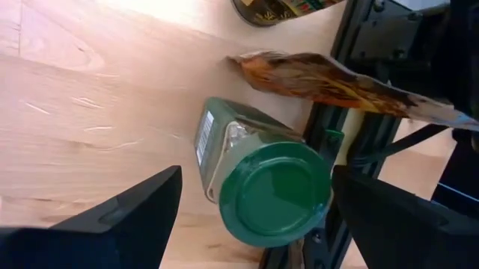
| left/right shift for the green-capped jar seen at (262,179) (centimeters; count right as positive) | -0.2 |
